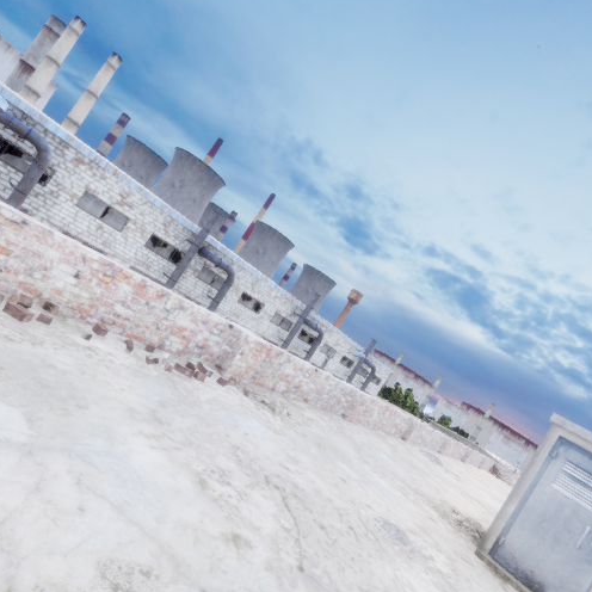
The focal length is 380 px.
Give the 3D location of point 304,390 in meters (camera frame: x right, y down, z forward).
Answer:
(0.20, 2.08, 8.22)

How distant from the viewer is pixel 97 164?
70.4ft

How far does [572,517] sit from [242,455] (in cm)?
455

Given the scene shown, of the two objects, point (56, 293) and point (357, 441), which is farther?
point (357, 441)

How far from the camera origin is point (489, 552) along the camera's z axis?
206 inches

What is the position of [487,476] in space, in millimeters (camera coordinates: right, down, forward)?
(10481, 9948, 20465)

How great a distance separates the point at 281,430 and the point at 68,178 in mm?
21223

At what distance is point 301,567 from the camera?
256 centimetres

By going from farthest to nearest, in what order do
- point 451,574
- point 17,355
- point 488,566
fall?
point 488,566, point 451,574, point 17,355

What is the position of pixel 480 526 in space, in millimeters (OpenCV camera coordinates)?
(3218, 4048, 6496)

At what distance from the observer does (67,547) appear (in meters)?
1.67

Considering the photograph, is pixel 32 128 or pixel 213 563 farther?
pixel 32 128

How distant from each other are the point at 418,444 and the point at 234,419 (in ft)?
38.8

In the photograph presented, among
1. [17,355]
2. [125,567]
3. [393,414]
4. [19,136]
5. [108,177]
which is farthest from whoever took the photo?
[108,177]

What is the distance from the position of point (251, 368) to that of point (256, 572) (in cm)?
439

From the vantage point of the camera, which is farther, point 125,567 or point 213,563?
point 213,563

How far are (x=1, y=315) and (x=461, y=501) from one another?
30.9ft

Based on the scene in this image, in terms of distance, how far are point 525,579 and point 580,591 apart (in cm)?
59

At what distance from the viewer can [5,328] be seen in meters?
3.29

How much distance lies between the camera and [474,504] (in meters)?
9.36

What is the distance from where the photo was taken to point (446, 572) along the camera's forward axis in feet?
13.3

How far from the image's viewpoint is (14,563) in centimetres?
147

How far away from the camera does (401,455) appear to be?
31.8 feet
